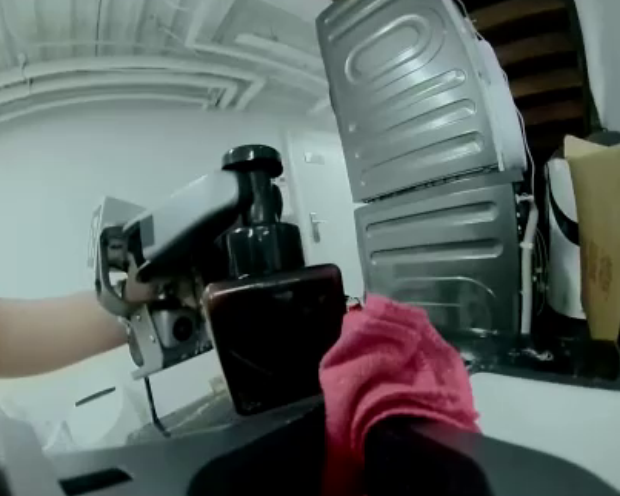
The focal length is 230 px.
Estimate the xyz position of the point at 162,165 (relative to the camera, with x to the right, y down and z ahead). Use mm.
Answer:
(-1161, -675, 1731)

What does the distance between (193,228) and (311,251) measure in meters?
2.322

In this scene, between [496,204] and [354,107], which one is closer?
[496,204]

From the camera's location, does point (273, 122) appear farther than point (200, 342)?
Yes

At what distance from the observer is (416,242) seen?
642 millimetres

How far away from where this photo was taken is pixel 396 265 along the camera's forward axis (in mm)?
707

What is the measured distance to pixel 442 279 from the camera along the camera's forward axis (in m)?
0.589

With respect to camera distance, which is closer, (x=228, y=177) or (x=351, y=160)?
(x=228, y=177)

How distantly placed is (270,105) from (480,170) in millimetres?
2438

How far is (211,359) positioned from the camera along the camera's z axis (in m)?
1.650

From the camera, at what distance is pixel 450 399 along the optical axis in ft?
0.225

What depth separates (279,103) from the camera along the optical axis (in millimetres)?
2402

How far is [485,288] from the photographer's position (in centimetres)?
49.6

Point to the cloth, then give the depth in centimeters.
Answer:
(385, 379), 7.9 centimeters

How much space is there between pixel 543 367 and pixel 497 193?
1.418ft

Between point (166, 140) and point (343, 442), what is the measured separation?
89.74 inches

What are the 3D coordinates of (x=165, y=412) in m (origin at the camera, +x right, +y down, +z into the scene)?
(-1.132, 1.138, 1.349)

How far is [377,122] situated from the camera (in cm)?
68.0
